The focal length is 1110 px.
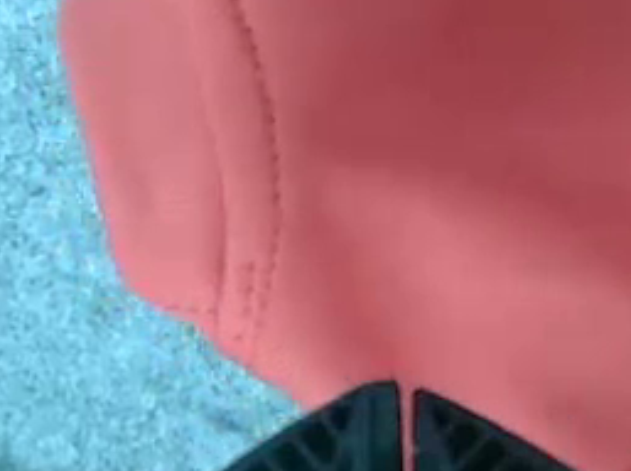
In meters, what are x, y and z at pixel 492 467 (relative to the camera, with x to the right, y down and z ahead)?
(0.018, 0.024, 0.114)

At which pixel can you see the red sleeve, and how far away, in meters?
[178,126], 0.192 meters

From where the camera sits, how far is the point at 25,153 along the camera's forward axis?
0.208 metres

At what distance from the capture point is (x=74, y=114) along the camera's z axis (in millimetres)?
205

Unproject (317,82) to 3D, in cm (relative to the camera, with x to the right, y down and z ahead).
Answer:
(0.0, -2.4, 17.7)

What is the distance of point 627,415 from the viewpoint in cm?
17.4

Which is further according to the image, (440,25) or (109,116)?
(109,116)

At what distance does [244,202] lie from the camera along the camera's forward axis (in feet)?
0.608

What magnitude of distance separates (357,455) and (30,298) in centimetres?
10.9

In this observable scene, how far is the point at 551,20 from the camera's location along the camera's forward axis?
0.557 feet

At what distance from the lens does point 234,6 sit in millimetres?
180

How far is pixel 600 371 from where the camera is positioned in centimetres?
17.4

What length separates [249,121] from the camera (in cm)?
18.1

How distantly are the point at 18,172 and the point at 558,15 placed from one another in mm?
102

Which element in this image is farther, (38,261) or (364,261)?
(38,261)

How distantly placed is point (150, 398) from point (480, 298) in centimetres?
6.9

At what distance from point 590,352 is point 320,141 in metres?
0.055
